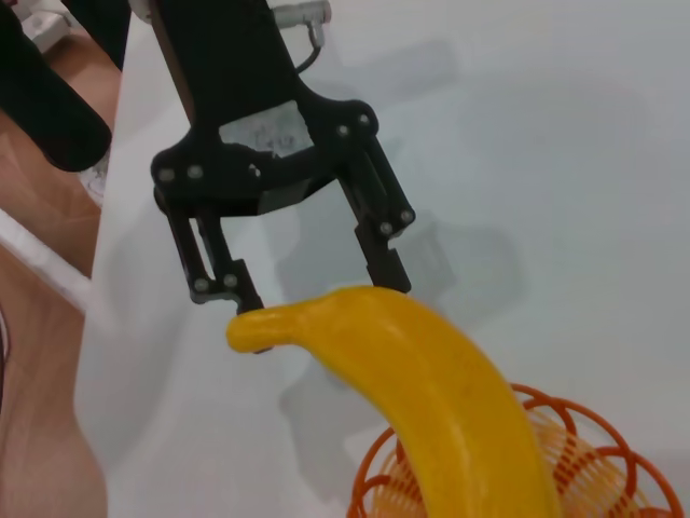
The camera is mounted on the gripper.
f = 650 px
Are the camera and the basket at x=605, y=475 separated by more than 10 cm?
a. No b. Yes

b

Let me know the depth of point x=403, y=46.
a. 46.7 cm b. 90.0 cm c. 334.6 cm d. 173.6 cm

a

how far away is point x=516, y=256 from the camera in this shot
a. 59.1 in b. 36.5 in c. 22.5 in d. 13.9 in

d

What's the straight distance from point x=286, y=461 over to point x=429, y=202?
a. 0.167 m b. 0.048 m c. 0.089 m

a

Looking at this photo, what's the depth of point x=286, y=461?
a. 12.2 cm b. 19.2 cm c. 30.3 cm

c

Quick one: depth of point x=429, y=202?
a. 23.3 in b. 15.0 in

b

